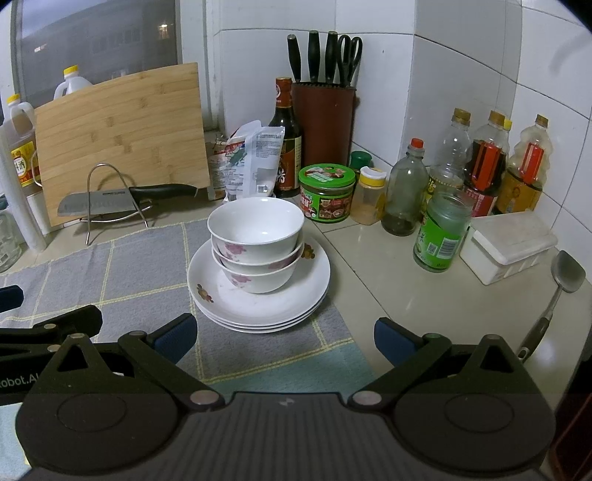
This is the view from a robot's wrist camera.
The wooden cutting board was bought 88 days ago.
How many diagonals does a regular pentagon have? A regular pentagon has five diagonals.
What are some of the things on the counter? Bowls, plates, bottles, jars, a cutting board, knives and a ladle
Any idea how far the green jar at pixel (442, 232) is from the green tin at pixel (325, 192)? 20.2 cm
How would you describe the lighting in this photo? Fairly dim and even
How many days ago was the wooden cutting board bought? The wooden cutting board was bought 88 days ago.
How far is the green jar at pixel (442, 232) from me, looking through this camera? 35.1 cm
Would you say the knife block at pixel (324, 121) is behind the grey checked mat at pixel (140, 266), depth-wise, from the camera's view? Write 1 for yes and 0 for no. 1
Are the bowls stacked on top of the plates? Yes, the bowls are stacked on the plates.
